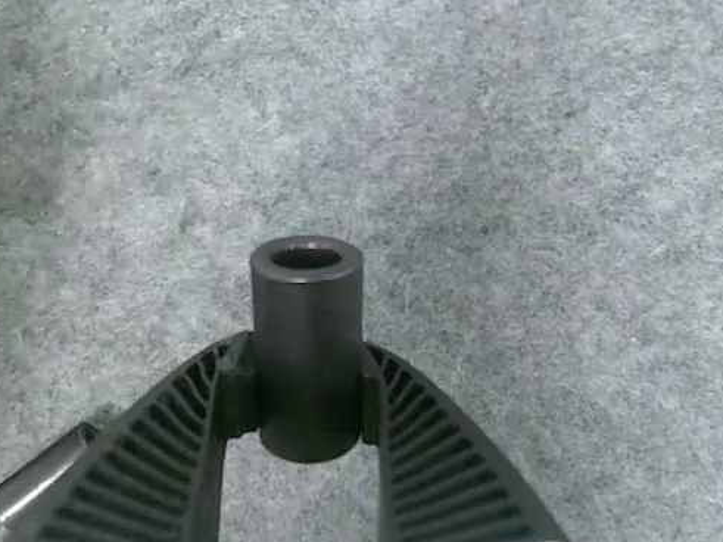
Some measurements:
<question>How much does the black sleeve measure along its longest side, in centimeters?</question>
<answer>4.1cm.</answer>
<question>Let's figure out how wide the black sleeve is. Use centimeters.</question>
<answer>1.9cm.</answer>
